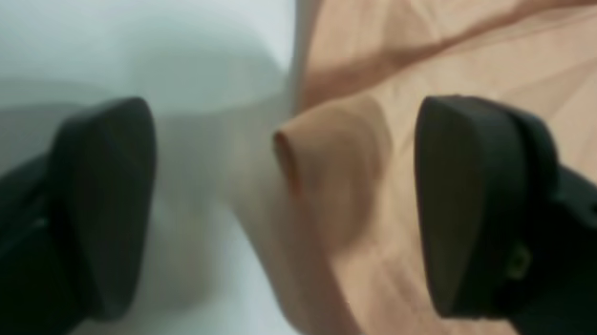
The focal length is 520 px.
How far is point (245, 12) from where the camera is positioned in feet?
0.46

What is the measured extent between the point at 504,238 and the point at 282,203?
0.07m

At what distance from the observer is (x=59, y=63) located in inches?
4.61

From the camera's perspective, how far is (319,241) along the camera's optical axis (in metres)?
0.14

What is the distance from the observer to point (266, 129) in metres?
0.14

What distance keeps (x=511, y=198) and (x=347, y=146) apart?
60 millimetres

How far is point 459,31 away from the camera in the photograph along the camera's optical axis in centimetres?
16.8

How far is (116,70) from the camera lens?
12.2 cm

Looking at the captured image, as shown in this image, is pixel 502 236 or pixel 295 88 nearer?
pixel 502 236

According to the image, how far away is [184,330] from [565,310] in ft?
0.27

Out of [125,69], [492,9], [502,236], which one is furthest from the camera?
[492,9]

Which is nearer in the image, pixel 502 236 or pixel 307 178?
pixel 502 236

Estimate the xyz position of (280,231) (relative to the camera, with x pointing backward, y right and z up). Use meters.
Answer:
(-0.135, -0.005, -0.017)

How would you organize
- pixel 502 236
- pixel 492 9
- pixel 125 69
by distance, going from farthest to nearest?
pixel 492 9
pixel 125 69
pixel 502 236

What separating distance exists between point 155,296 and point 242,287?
0.81 inches

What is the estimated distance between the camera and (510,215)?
0.255ft

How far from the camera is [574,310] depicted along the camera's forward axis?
74 mm

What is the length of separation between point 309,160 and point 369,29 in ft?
0.17

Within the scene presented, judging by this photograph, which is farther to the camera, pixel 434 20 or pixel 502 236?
pixel 434 20

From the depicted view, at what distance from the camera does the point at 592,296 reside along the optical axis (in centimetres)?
7.1

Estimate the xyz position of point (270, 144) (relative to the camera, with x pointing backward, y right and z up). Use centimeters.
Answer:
(-13.7, -0.7, 0.6)

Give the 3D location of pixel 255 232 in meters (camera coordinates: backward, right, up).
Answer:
(-0.134, -0.011, -0.017)
